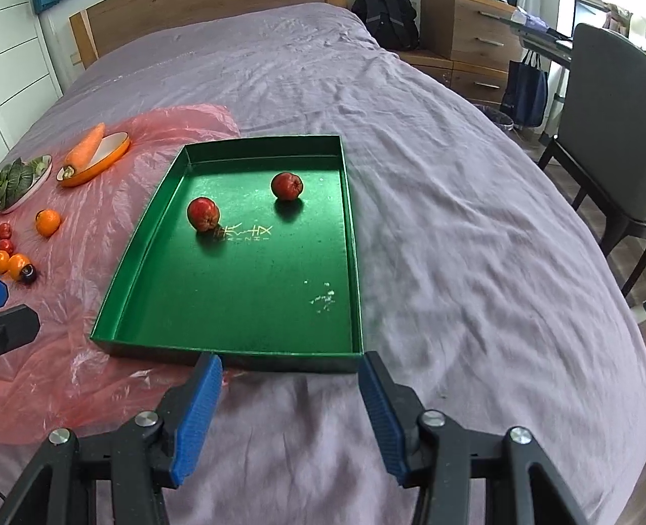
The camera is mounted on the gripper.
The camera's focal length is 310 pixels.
For the surface at x=472, y=74 and the surface at x=56, y=391, how much farther from the camera is the first?
(1) 199.6 cm
(2) 111.2 cm
Answer: 2
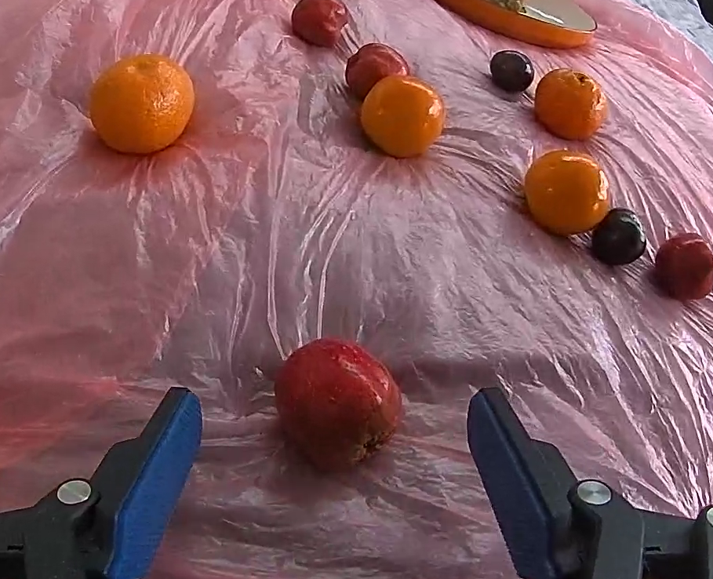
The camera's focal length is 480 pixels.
For the surface at x=152, y=31 and the surface at x=392, y=560, how much farther from the camera is the first?
(1) 9.8 cm
(2) 17.9 cm
Answer: 1
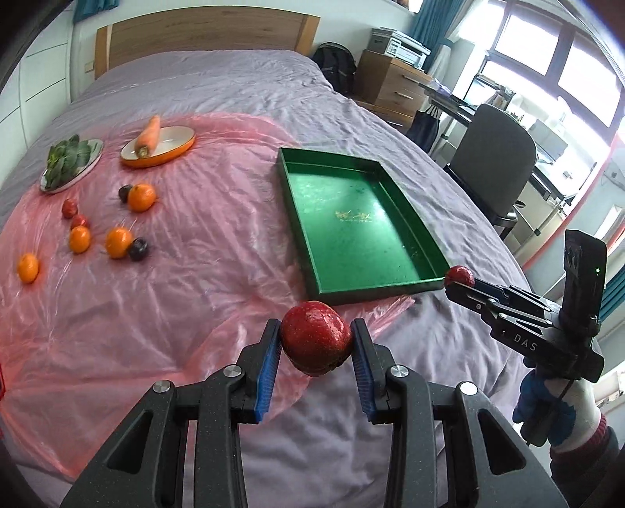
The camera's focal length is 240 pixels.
For the surface at x=399, y=130 and the surface at x=188, y=121, how much farther from the camera is the first?
(1) 79.5 cm
(2) 122.9 cm
(3) 51.5 cm
Answer: 2
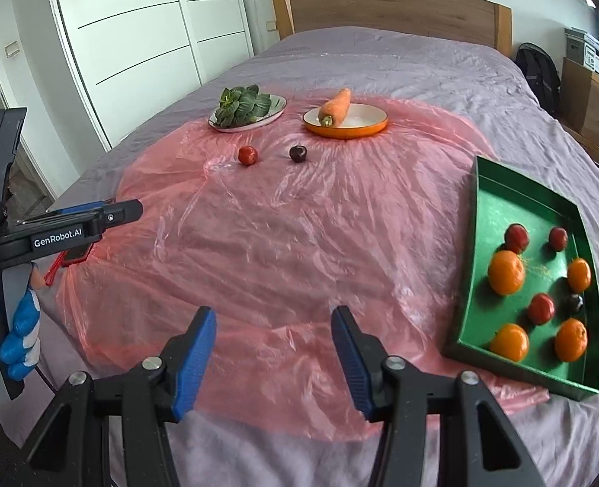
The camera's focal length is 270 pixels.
For the surface at x=421, y=154 and the surface at x=43, y=233, how much farther from the camera is the first?
(1) 25.7 cm
(2) 15.4 cm
Answer: 1
